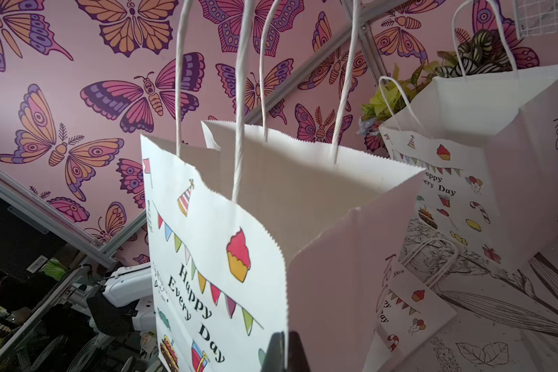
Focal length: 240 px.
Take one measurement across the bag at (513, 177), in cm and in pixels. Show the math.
Actual span ≈ 30.6 cm
Endpoints: (462, 72), (546, 244)
Span in pixels = √((546 - 462)² + (244 - 72)²) = 191 px
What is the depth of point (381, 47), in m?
0.74
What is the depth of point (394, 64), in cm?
73.8
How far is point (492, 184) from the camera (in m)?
0.32
